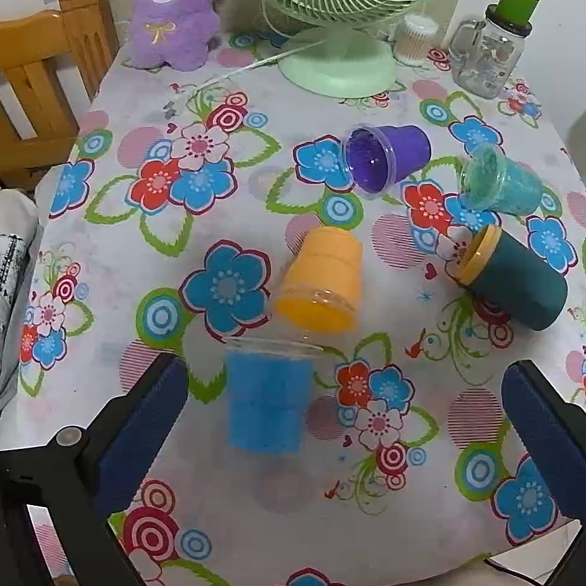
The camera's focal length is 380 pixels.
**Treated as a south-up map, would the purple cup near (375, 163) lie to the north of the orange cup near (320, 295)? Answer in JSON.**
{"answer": "no"}

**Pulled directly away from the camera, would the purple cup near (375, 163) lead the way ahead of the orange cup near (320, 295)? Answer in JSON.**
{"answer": "yes"}

